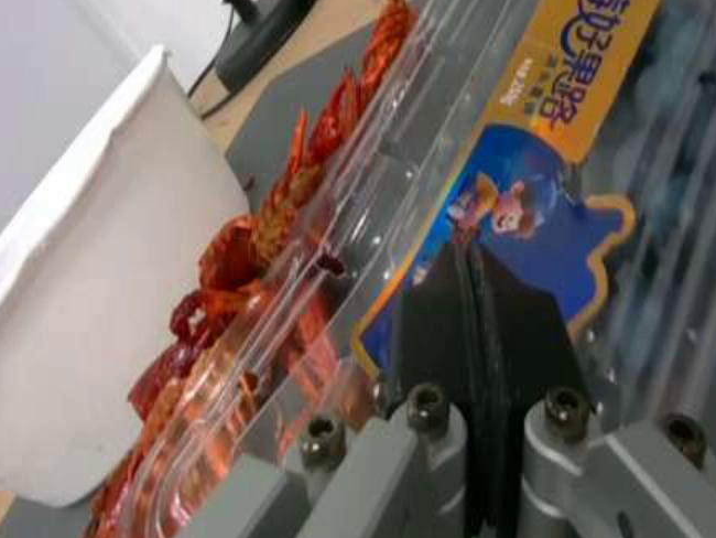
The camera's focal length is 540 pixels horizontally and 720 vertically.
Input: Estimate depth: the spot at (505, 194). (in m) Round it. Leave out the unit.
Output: 0.14
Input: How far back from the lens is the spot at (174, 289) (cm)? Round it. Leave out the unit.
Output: 29
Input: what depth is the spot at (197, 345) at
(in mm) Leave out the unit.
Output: 264
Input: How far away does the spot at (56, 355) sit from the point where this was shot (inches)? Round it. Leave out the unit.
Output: 10
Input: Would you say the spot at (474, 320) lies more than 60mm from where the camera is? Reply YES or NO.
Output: YES
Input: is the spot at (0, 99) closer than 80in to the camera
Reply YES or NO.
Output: YES
